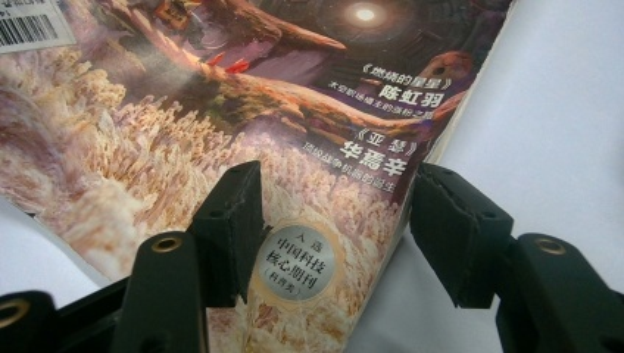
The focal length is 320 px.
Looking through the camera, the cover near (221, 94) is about 14 centimetres away.
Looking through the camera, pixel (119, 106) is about 14 centimetres away.
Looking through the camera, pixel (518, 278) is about 6 centimetres away.
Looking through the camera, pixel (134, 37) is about 16 centimetres away.
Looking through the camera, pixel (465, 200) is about 7 centimetres away.
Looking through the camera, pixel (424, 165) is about 10 centimetres away.
